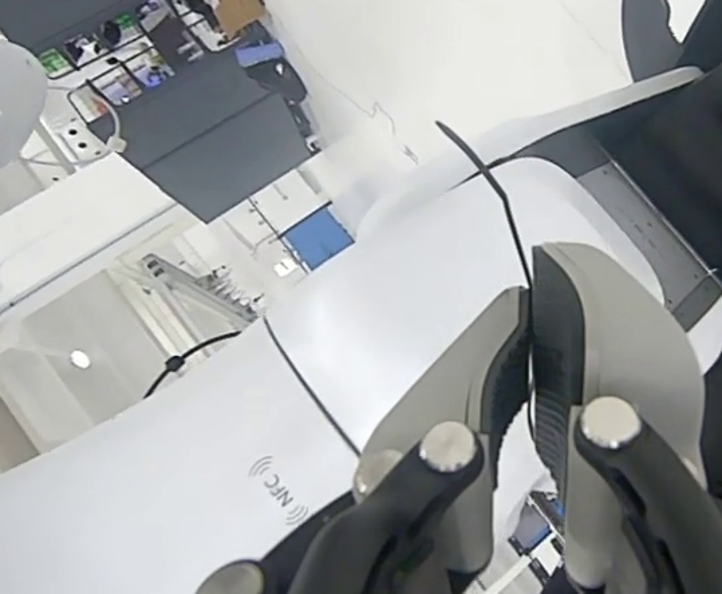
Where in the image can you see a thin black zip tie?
[498, 198]

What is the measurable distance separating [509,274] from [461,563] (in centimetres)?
25.6

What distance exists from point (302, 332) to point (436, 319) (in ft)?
0.26

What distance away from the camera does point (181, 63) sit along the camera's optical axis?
4780 millimetres

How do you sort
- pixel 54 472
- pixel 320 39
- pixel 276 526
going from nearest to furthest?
pixel 276 526, pixel 54 472, pixel 320 39

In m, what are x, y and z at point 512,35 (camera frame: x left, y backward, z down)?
(-0.460, -1.723, -0.795)

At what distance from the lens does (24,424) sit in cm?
619.4

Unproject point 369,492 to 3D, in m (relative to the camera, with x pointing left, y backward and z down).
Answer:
(-0.002, -0.082, 0.026)

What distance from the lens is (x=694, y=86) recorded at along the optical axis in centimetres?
56.6

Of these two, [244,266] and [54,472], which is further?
[244,266]

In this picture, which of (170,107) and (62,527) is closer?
(62,527)

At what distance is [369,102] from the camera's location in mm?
3579

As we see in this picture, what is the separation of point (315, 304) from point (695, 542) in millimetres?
307

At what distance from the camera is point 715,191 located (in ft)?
1.83

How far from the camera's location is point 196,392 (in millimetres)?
380

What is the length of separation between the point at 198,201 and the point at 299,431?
5.64 meters

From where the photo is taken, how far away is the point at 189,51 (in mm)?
4734

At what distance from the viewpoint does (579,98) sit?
1.61 metres
